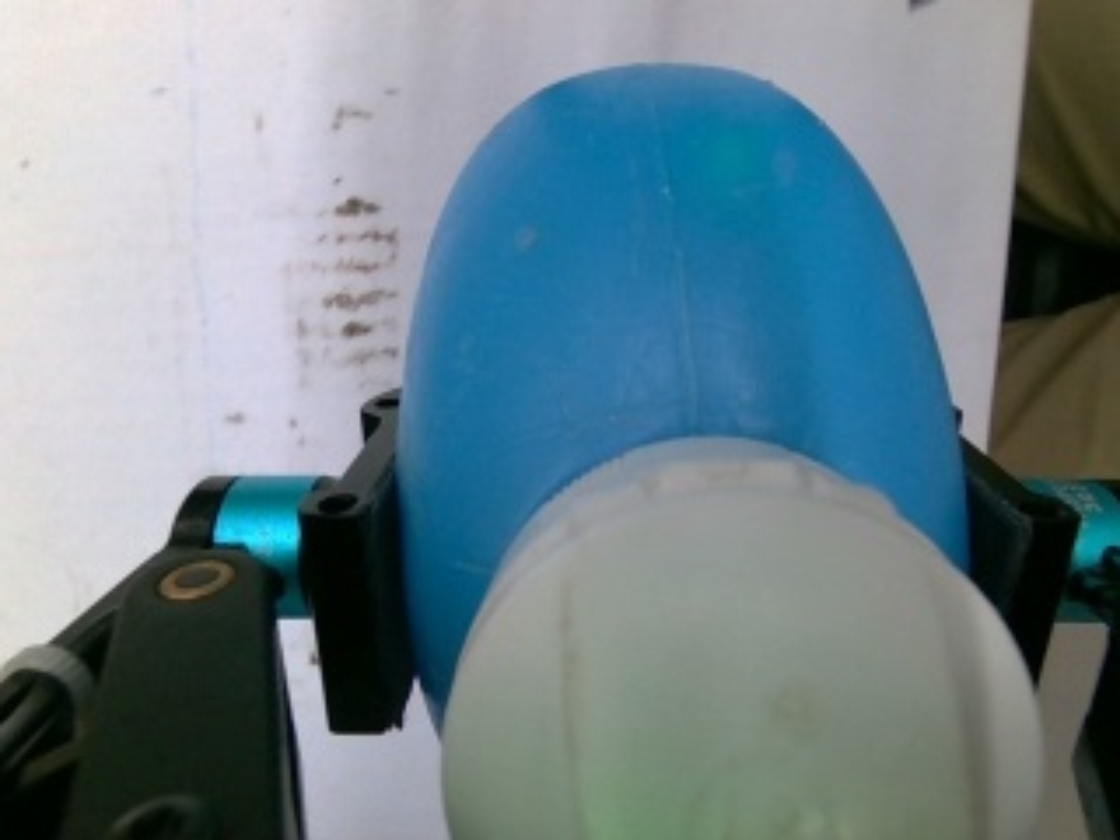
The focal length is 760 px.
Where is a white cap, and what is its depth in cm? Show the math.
Pixel: (740, 673)
Opposite edges: (470, 638), (1009, 638)
Apparent size = 1009 - 470 = 539 px
True size ≈ 4.3 cm
Distance from the camera = focal length * true size / apparent size = 760 * 4.3 / 539 = 6.1 cm
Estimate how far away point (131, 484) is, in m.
0.302
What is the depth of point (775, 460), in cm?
6.8
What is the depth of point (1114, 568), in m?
0.082
